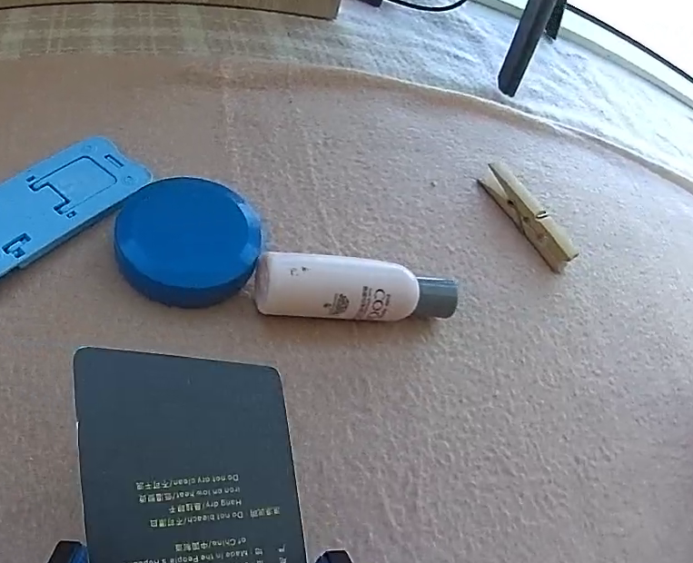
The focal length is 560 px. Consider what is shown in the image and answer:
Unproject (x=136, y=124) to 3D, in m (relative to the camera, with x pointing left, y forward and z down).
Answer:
(0.084, 0.223, -0.070)

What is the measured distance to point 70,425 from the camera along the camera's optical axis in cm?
14.3

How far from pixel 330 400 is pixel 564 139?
26.5cm

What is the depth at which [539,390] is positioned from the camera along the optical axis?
0.214 m

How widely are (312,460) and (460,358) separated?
0.073 meters

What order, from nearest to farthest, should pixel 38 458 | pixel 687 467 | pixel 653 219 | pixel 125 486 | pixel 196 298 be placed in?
pixel 125 486 < pixel 38 458 < pixel 196 298 < pixel 687 467 < pixel 653 219

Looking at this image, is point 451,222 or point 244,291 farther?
point 451,222

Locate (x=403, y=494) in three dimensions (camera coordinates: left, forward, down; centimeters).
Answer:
(-2.0, 16.8, 6.5)

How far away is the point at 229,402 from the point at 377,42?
28.9 cm

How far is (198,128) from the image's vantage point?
23.2 centimetres

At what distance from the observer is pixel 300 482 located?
0.158 m

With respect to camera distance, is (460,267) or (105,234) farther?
(460,267)

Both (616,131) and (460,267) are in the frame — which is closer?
(460,267)

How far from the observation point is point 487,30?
420 mm

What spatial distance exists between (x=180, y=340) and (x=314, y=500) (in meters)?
0.065

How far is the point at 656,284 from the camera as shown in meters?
0.297

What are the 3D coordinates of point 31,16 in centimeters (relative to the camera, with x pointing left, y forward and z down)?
(16.2, 26.1, -16.3)

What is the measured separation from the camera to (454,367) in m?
0.204

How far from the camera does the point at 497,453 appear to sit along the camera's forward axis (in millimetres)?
190

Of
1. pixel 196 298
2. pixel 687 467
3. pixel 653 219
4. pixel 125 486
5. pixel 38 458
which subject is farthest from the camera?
pixel 653 219

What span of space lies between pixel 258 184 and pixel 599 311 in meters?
0.170

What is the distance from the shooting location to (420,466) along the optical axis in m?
0.176

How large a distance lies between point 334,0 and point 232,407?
29.6 cm
